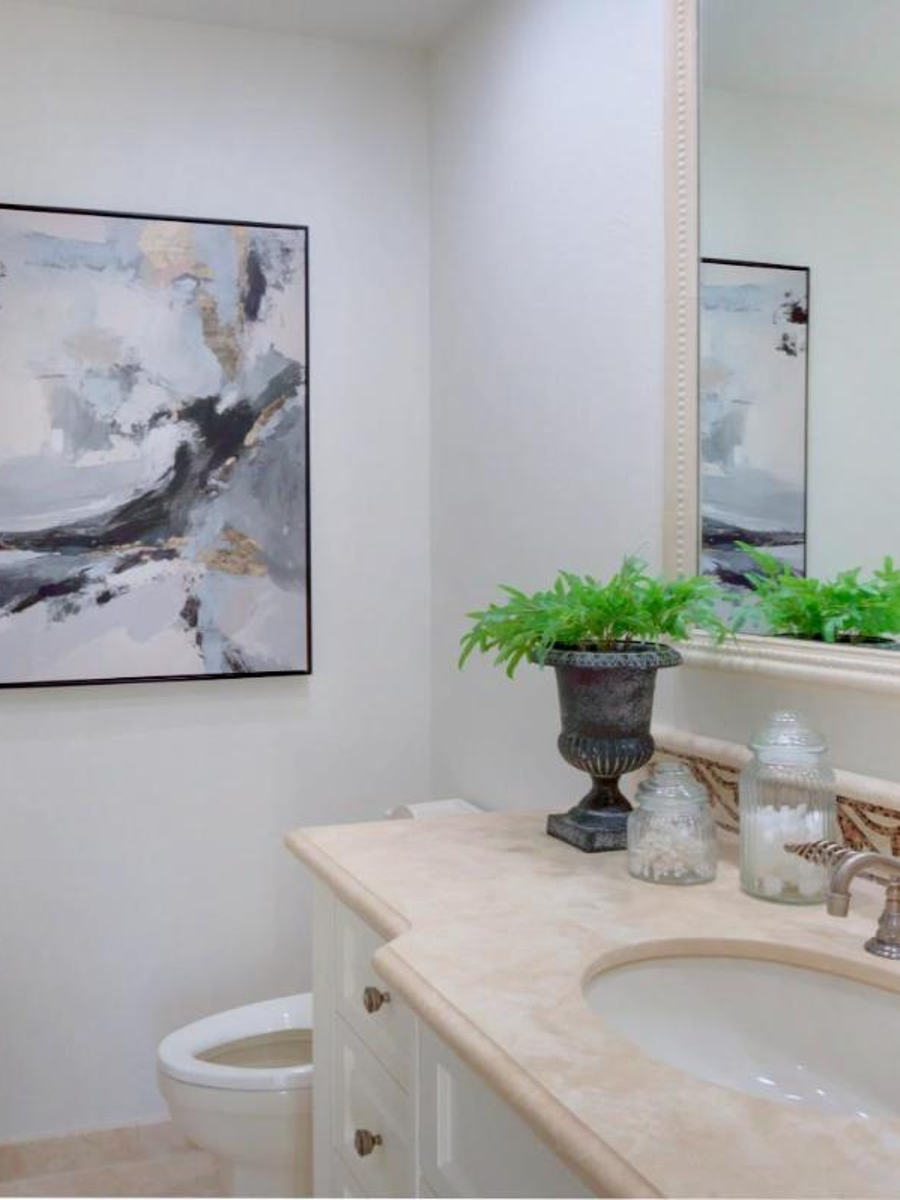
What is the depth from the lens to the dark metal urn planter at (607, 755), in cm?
157.8
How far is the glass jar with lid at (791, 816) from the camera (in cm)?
134.9
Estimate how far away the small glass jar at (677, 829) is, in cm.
144.6
